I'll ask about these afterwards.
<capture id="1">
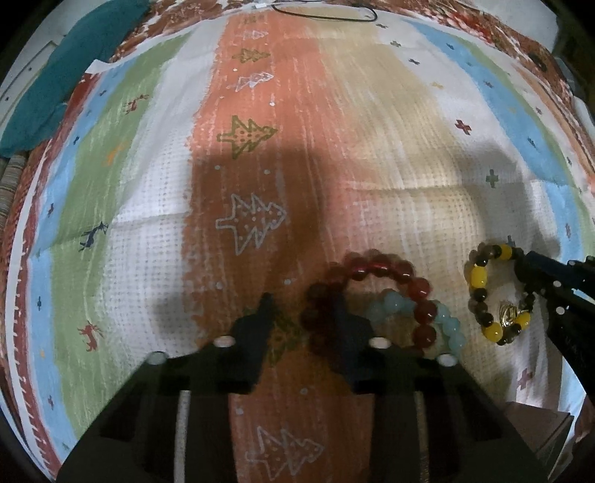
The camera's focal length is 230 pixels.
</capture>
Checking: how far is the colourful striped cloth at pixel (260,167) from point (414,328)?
132 millimetres
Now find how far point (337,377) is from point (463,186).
151 millimetres
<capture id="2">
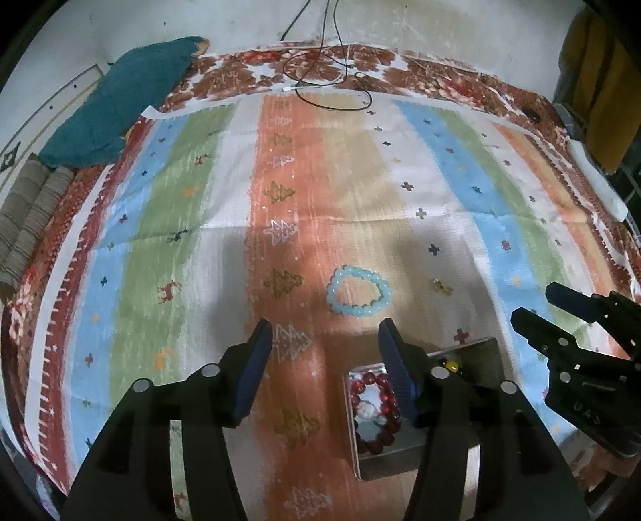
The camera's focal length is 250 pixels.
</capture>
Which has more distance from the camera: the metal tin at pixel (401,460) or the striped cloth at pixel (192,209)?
the striped cloth
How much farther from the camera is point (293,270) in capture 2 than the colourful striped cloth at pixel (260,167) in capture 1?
129 millimetres
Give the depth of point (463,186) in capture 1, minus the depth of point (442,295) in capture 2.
-130 millimetres
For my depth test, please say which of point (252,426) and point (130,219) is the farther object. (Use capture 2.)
point (130,219)
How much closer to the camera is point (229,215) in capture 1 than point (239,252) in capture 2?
144 millimetres
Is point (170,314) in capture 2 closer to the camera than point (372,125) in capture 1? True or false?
false
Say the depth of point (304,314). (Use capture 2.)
239 millimetres
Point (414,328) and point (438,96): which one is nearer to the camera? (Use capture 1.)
point (414,328)
